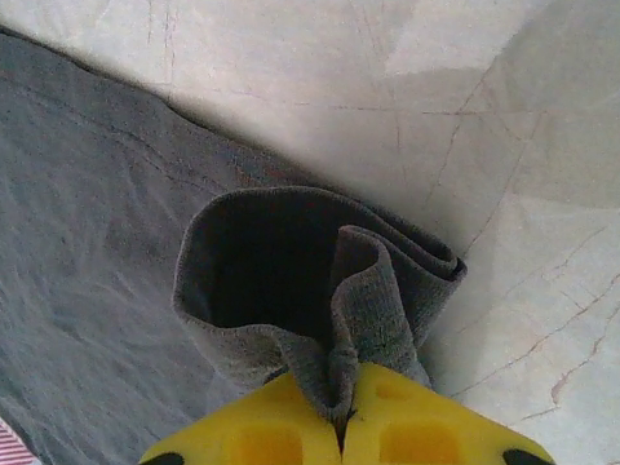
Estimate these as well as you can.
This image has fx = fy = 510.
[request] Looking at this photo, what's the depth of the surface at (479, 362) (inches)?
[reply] 5.3
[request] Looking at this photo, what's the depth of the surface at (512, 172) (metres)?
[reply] 0.098
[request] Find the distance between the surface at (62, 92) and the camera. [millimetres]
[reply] 170
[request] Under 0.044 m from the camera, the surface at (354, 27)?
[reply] nope
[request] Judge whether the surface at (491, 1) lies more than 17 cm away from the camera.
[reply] nope
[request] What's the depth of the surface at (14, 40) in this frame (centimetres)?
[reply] 16.8
